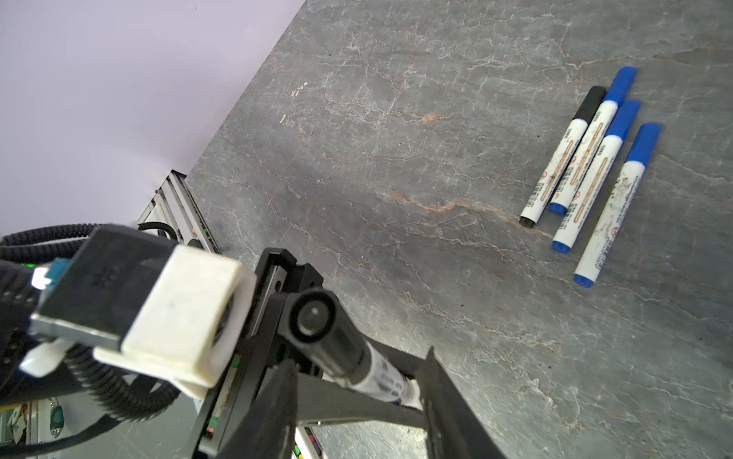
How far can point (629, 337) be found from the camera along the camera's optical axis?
0.229 meters

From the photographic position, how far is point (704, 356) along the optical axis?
210 mm

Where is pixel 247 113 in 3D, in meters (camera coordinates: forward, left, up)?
(0.561, 0.235, 0.215)

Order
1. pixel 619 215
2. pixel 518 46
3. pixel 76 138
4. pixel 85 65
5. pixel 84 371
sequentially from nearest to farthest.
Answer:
pixel 84 371, pixel 619 215, pixel 518 46, pixel 85 65, pixel 76 138

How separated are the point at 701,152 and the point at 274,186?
0.472 meters

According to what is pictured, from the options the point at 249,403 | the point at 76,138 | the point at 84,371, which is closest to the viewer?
the point at 84,371

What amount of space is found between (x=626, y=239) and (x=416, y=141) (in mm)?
216

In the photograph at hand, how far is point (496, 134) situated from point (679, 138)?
0.138 metres

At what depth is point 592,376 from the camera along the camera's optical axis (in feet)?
0.769

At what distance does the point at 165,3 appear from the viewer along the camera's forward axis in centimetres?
47.4

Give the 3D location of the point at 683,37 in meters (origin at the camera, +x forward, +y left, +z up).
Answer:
(0.255, -0.279, 0.158)

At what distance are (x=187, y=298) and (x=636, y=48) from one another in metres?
0.396

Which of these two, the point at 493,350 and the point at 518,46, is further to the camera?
the point at 518,46

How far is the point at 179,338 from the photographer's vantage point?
3.11 inches

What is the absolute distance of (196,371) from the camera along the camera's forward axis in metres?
0.080

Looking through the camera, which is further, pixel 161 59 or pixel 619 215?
pixel 161 59

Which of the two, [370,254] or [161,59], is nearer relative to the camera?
[370,254]

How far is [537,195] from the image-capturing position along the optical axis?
269 mm

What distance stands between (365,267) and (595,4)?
1.168 ft

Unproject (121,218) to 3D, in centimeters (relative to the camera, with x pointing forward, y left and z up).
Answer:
(63.3, 53.9, 2.3)

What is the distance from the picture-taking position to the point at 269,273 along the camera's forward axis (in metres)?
0.171

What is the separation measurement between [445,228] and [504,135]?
0.110 metres

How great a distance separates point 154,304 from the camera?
0.265 feet
